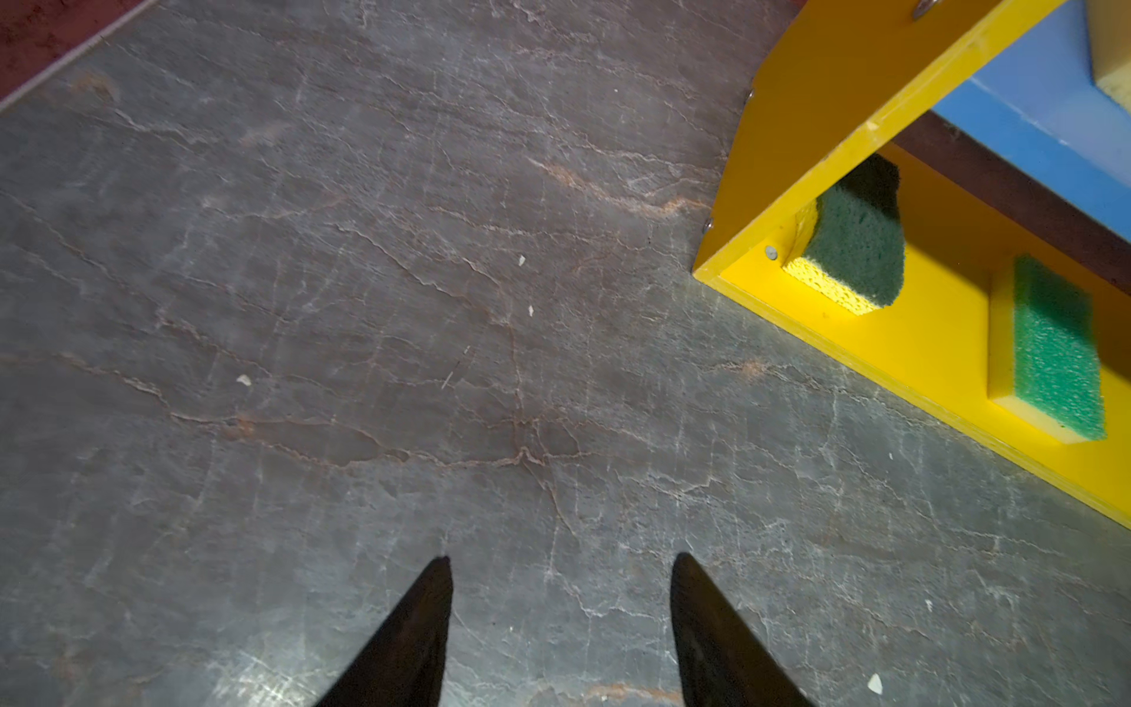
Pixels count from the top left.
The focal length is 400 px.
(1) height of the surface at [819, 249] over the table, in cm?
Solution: 3.5 centimeters.
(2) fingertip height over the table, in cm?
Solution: 10.4 centimeters.
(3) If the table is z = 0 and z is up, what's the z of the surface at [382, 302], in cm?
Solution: 0.0 centimeters.
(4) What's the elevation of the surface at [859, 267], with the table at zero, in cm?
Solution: 3.4 centimeters.
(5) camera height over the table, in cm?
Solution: 20.6 centimeters.
